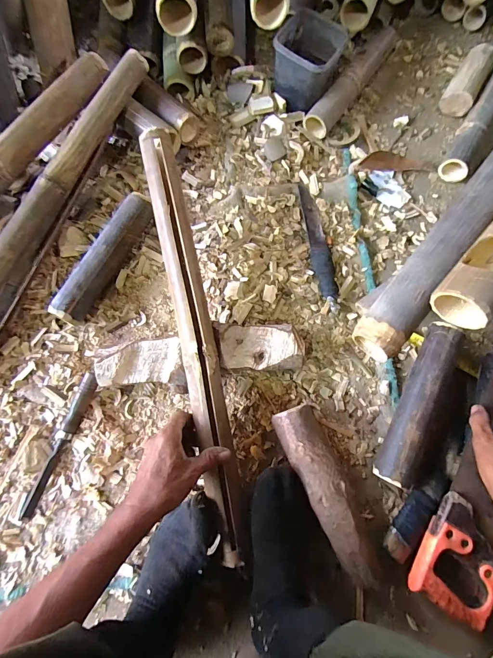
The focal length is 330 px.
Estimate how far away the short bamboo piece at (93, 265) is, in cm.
59.7
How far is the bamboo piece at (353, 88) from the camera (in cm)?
69.6
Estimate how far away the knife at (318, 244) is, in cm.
62.2
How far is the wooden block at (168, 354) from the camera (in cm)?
55.2
